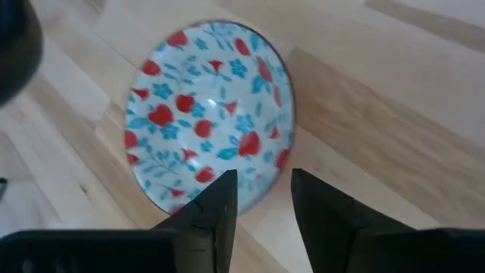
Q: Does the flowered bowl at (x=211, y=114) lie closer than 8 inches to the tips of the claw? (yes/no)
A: yes
